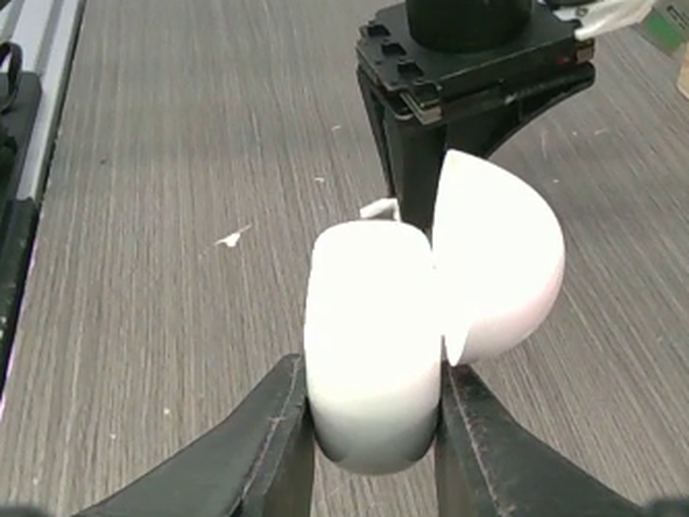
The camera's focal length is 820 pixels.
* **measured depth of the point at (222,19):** 62.1 cm.
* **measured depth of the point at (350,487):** 31.2 cm.
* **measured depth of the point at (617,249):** 42.0 cm.
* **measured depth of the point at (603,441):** 32.7 cm.
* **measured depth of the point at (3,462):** 32.0 cm.
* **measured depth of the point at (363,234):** 13.4 cm.
